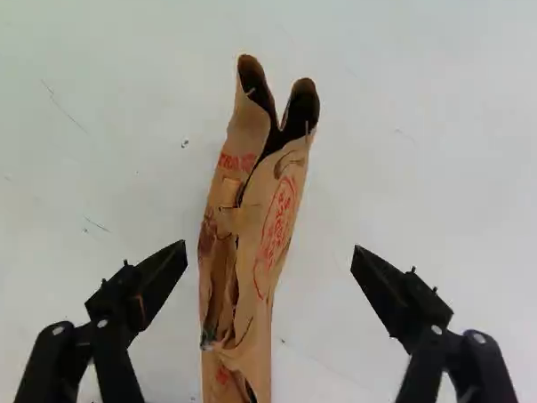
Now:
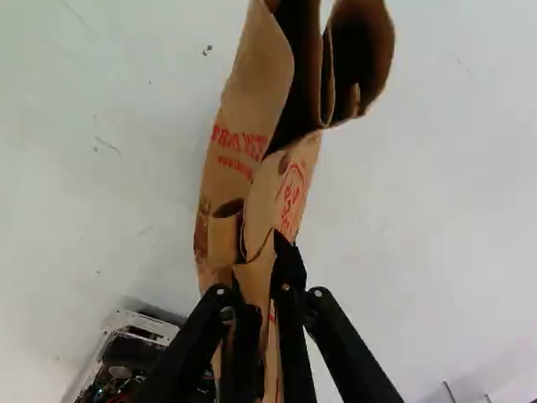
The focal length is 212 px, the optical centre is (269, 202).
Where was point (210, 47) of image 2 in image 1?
[186, 141]
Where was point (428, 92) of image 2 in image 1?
[377, 158]
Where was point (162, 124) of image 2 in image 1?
[147, 205]
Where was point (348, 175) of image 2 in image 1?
[322, 235]
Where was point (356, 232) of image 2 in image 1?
[342, 292]
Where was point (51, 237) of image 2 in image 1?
[35, 318]
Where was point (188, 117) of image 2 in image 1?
[170, 197]
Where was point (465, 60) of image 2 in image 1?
[403, 129]
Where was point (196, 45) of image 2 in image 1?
[176, 141]
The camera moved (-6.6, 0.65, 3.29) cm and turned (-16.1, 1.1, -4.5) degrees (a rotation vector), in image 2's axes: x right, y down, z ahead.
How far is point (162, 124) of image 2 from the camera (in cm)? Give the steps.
Same point in image 1: (147, 205)
Lens distortion: small
With the camera's turn undone = (147, 205) rotated by (16.1, -1.1, 4.5) degrees = (139, 133)
Parallax in x = 139 - 162 = -23 px
Pixels from centre = 139 - 269 = -130 px
Depth = (focal length * move right - pixels from centre * move ahead) / parallax = (212 * (-6.6) - (-130) * 3.29) / (-23) = (-1399.2 - (-427.7)) / (-23) = -971.5 / (-23) = 42.2 cm
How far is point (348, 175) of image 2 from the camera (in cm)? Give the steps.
Same point in image 1: (322, 235)
Lens distortion: small
With the camera's turn undone = (322, 235) rotated by (16.1, -1.1, 4.5) degrees = (317, 179)
Parallax in x = 317 - 348 = -31 px
Pixels from centre = 317 - 269 = 48 px
Depth = (focal length * move right - pixels from centre * move ahead) / parallax = (212 * (-6.6) - 48 * 3.29) / (-31) = (-1399.2 - 157.92) / (-31) = -1557.12 / (-31) = 50.2 cm
